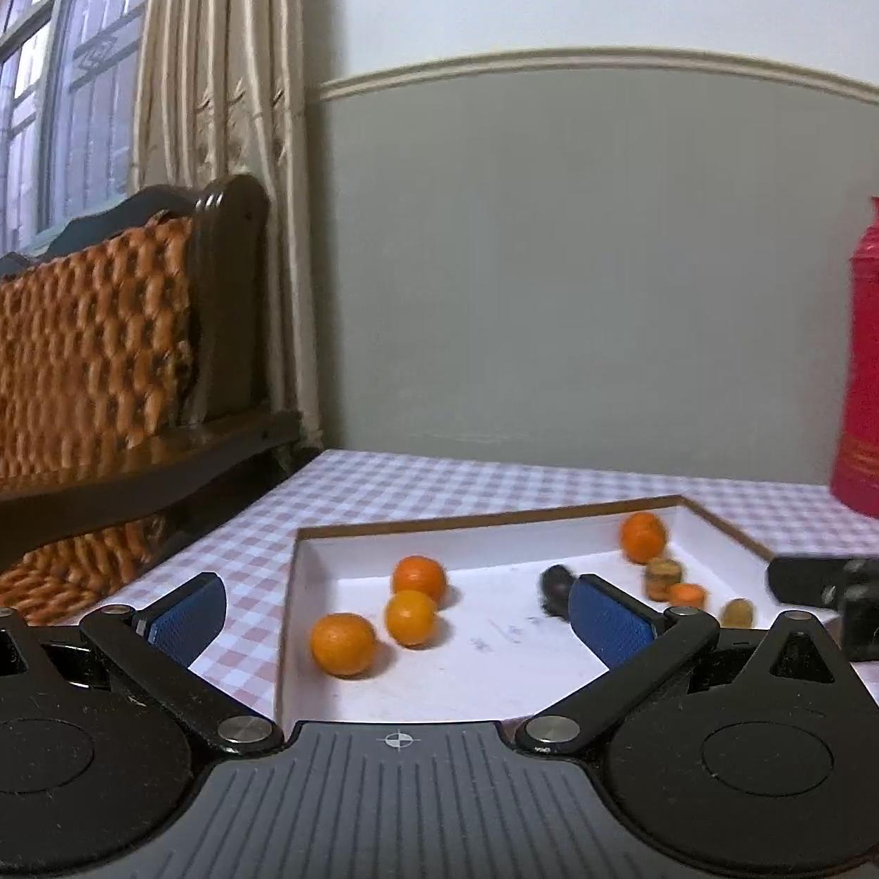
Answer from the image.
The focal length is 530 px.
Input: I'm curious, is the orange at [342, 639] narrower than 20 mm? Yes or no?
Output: No.
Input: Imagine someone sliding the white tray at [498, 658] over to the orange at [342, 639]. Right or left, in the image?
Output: Left.
